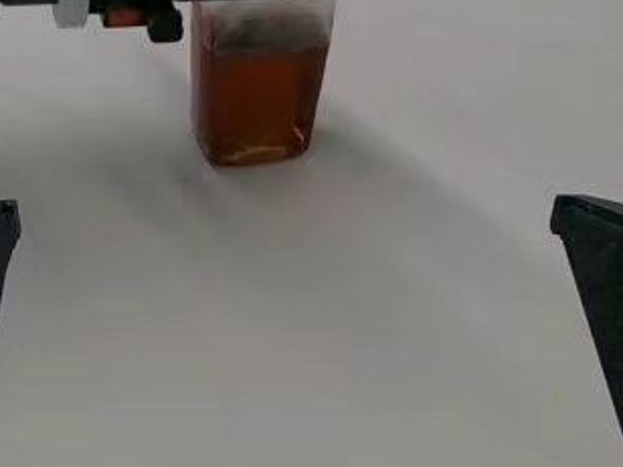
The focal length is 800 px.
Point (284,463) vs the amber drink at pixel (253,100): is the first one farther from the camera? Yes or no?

no

